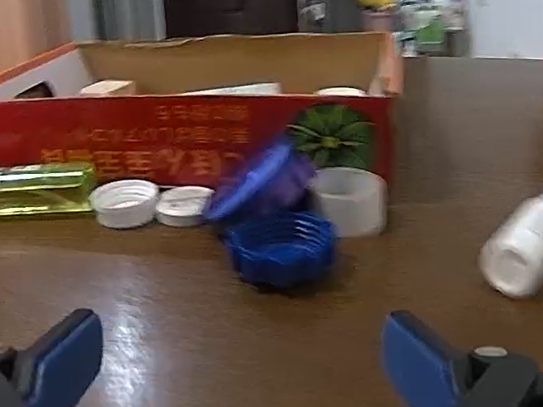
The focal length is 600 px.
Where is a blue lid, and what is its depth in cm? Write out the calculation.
Pixel: (284, 250)
Endpoints: (232, 263), (335, 237)
Apparent size = √((335 - 232)² + (263 - 237)²) = 106 px
Real size ≈ 5.1 cm
Depth = focal length × real size / apparent size = 600 × 5.1 / 106 = 28.9 cm
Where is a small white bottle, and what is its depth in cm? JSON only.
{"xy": [540, 235], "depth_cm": 26.6}
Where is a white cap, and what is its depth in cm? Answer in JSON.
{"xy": [127, 202], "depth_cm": 36.6}
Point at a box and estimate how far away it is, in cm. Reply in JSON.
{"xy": [28, 115], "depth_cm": 39.8}
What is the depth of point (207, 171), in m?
0.387
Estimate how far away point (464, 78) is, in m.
0.657
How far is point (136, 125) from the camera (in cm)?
38.4
